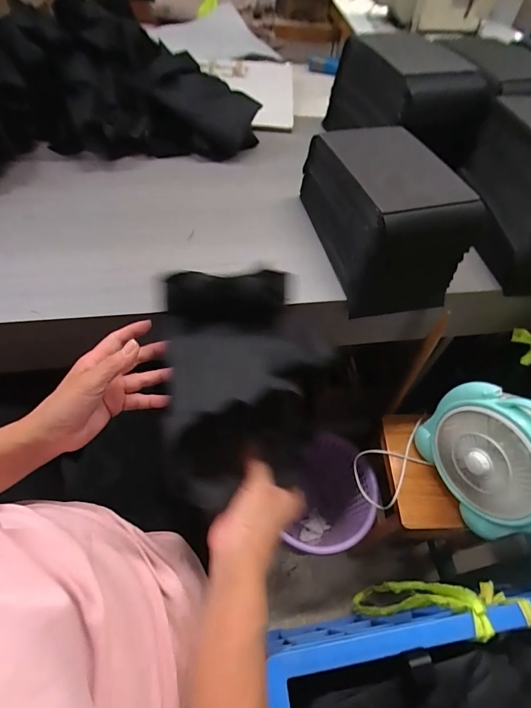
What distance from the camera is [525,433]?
0.546m

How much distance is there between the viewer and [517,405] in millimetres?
546

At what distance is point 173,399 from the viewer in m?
0.426

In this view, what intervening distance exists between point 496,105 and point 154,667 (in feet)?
2.658

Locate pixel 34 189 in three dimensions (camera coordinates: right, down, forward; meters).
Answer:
(-0.414, -0.296, 0.655)

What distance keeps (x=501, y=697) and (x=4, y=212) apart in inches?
38.64

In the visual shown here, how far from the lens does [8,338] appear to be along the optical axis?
0.505 meters

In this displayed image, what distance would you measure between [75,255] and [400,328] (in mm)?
543

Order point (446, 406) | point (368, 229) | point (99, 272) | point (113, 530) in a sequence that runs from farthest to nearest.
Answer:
point (446, 406), point (99, 272), point (368, 229), point (113, 530)

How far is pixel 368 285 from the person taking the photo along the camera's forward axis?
1.773 feet

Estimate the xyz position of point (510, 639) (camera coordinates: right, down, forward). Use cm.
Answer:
(31.9, 37.3, 47.5)

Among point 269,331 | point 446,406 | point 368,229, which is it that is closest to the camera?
point 269,331

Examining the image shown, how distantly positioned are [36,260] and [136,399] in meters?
0.338

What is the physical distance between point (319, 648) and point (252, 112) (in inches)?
34.39

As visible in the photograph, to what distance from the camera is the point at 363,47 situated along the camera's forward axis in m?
0.608

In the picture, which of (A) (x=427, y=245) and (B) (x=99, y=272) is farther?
(B) (x=99, y=272)

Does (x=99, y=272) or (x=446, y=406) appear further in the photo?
(x=446, y=406)

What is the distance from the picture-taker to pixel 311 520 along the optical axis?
39.72 inches

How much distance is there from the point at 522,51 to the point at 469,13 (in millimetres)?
570

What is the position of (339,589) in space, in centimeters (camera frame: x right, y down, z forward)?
(19.1, 61.1, 94.4)

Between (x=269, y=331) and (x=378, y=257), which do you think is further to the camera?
(x=378, y=257)

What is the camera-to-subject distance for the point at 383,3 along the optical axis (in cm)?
117.1

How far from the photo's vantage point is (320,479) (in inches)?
37.12
